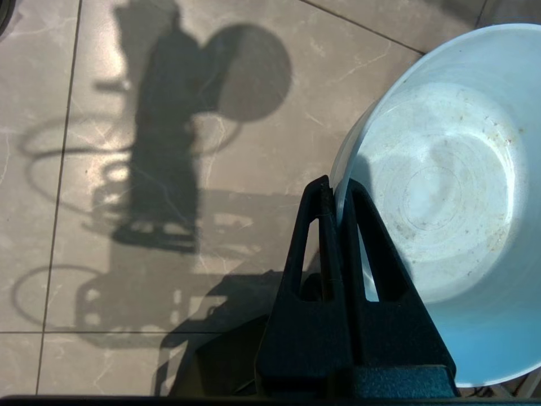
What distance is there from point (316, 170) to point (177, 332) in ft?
1.29

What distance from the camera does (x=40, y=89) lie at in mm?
488

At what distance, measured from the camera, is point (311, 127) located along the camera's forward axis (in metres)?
0.62

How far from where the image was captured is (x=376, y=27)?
58.0 centimetres

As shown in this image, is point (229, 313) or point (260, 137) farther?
point (229, 313)

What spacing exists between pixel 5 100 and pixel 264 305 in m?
0.52

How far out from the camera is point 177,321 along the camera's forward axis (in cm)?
68.2

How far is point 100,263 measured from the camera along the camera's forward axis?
598mm

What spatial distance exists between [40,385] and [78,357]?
76 mm

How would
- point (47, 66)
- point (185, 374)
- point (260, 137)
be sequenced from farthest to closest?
point (185, 374) → point (260, 137) → point (47, 66)

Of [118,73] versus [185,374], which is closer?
[118,73]

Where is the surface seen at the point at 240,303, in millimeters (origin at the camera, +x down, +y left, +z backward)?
(194, 55, -710)

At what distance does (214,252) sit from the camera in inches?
25.67

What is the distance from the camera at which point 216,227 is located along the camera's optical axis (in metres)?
0.64

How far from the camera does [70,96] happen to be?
1.643 ft

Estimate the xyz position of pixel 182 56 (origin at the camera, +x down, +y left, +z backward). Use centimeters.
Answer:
(-20.3, 12.0, -51.9)

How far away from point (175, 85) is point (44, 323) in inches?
16.98

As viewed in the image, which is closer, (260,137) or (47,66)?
(47,66)

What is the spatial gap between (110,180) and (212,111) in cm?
18.0

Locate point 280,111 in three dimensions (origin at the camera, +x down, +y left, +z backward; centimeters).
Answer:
(-14.7, -1.7, -58.9)

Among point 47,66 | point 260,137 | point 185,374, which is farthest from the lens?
point 185,374

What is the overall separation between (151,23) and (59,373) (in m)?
0.59

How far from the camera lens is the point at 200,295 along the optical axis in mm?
677
